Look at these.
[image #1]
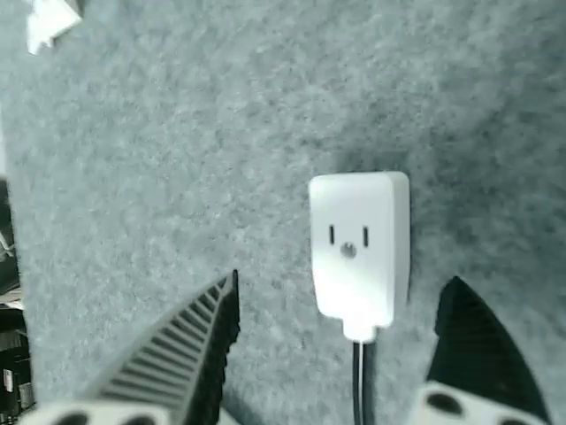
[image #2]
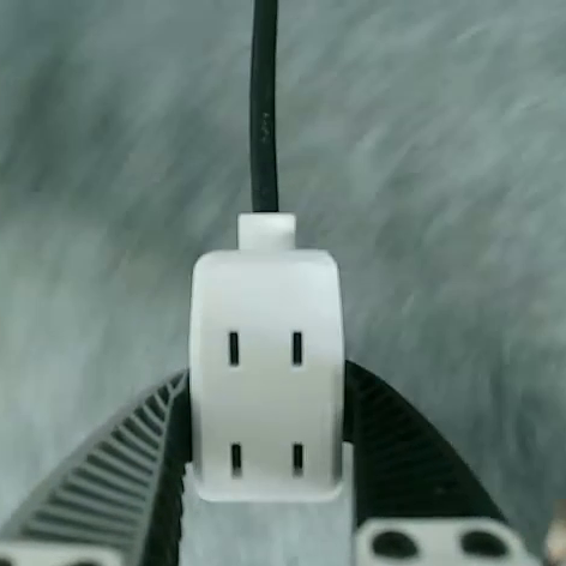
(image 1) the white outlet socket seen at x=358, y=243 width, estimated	0.035 metres
